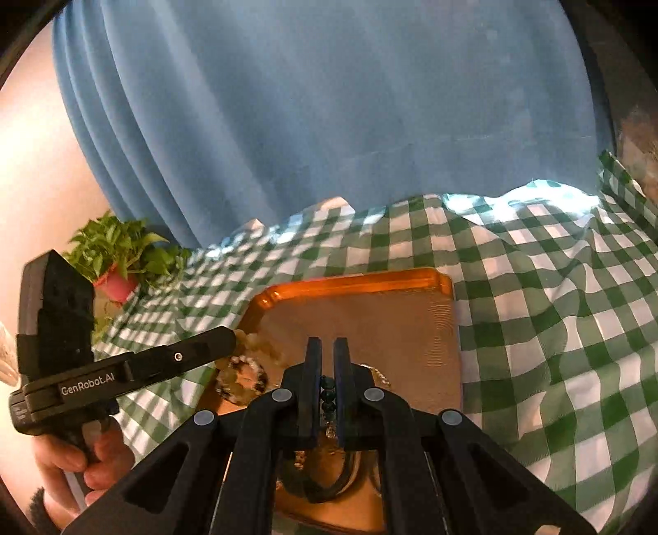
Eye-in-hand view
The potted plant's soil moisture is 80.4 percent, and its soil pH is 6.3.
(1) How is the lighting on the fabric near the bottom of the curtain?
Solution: Very bright, with overexposed patches.
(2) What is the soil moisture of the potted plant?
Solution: The potted plant's soil moisture is 80.4 percent.
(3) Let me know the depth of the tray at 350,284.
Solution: 11.7 inches.
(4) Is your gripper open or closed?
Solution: Your gripper is slightly open, with a narrow gap between its fingers.
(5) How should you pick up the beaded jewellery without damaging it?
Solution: Grip gently and lift slowly.
